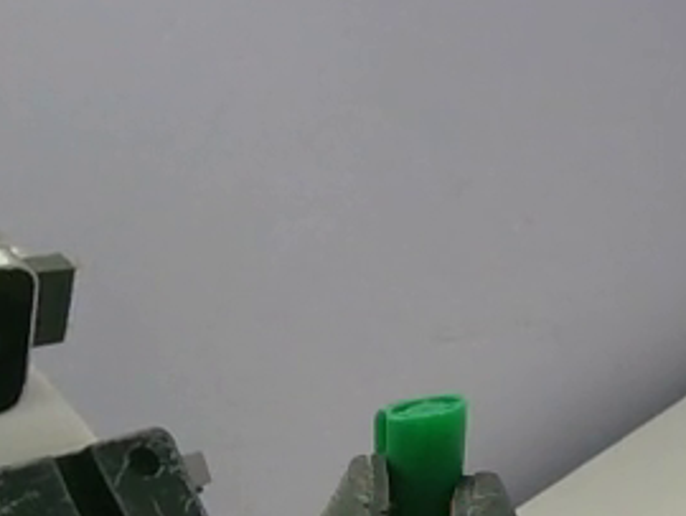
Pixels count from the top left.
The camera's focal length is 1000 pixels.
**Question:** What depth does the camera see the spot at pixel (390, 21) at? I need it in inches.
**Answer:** 31 in

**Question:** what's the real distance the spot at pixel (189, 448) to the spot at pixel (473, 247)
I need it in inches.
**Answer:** 11 in

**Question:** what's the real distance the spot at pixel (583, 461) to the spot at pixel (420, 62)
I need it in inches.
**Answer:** 15 in

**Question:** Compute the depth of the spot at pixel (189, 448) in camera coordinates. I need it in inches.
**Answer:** 31 in

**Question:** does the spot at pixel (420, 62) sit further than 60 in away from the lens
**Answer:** No

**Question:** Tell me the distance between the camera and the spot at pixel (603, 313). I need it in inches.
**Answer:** 34 in

